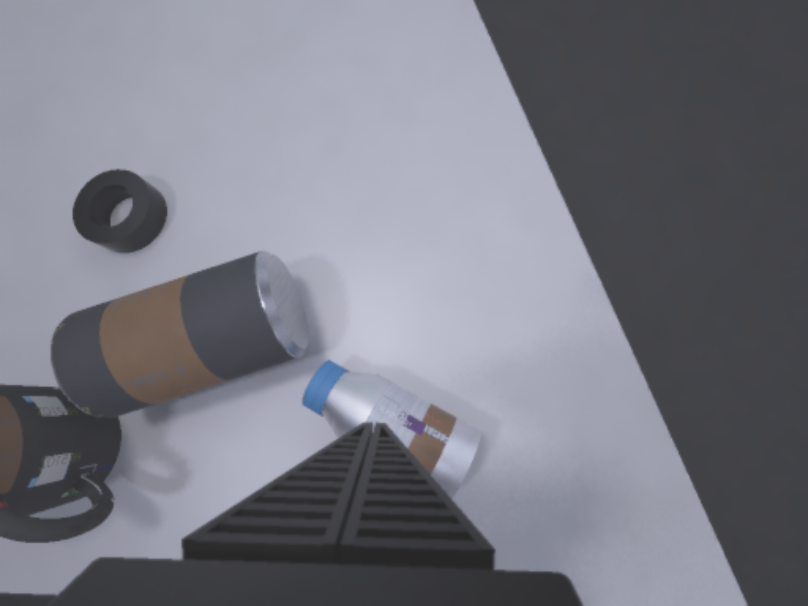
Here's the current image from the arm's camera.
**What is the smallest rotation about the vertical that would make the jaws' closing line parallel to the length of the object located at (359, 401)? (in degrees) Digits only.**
27

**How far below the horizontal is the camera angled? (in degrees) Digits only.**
76

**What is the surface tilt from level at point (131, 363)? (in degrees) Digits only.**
28

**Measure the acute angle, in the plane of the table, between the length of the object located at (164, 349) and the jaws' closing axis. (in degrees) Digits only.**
19

